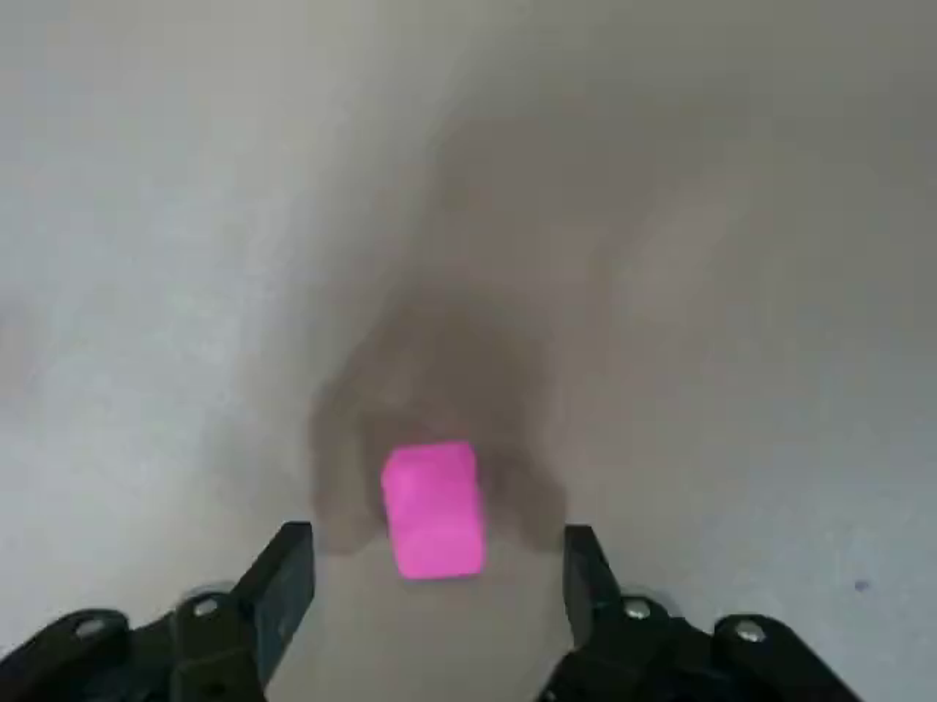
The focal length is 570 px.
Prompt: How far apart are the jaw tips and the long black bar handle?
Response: Can't see any long black bar handle

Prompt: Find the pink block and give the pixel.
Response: 434,511

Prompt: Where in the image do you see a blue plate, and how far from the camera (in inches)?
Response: Blue plate not visible

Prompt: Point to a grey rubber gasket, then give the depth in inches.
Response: Grey rubber gasket not visible

